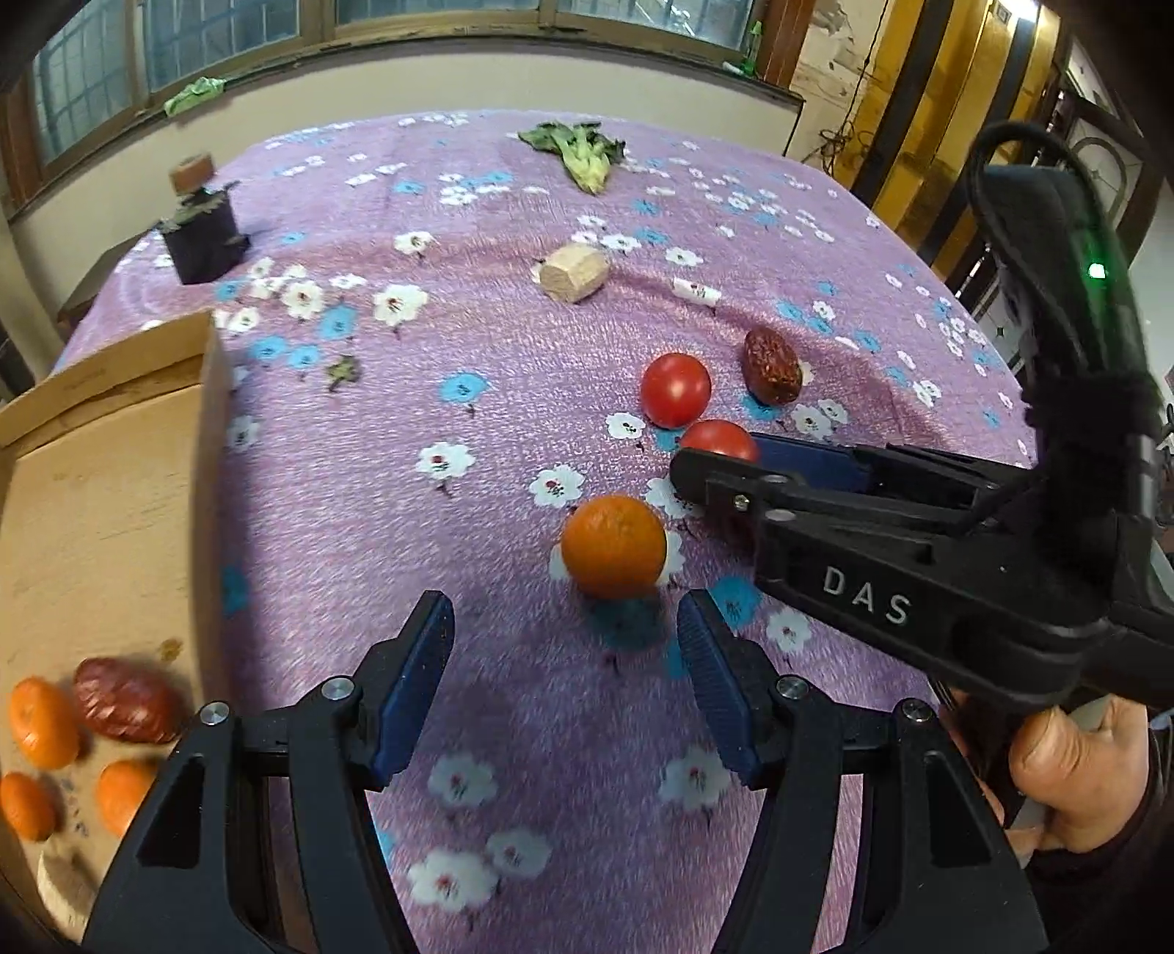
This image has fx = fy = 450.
Query: What depth would a depth sensor at the camera report for the tomato near column 674, row 385?
Result: 17.4 cm
Query: Does the tomato near column 674, row 385 fit in 5.1 cm of space side to side? Answer yes or no.
Result: yes
